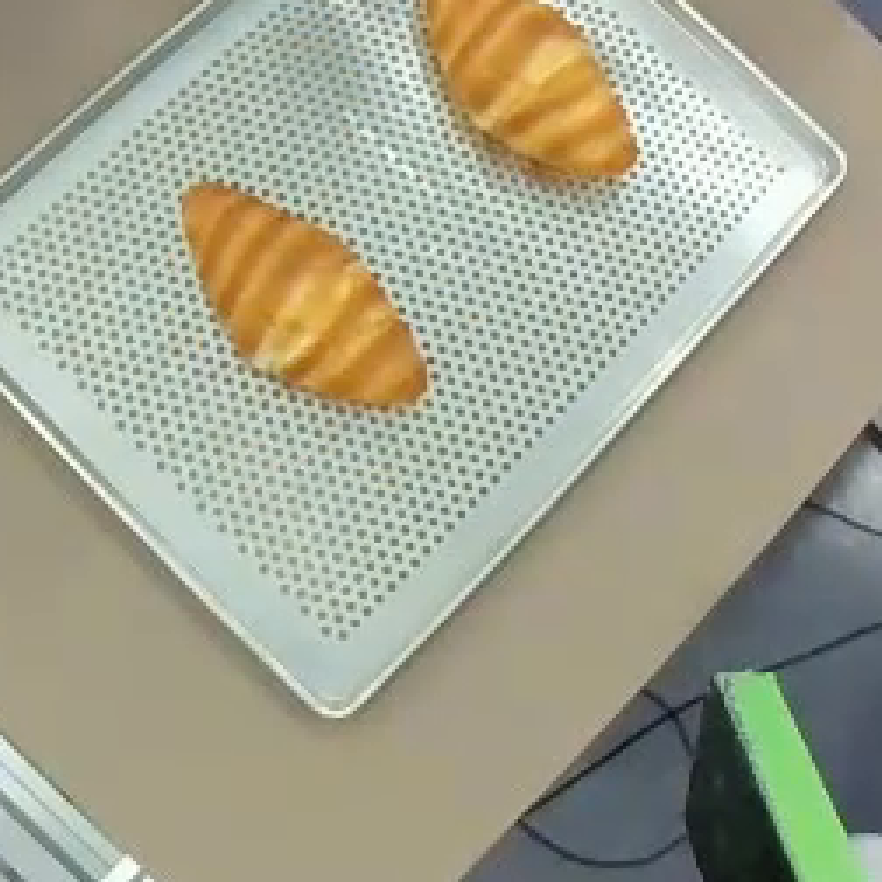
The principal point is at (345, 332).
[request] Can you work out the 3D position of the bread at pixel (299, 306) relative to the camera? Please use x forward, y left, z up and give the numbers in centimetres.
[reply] (57.8, 2.2, 1.2)
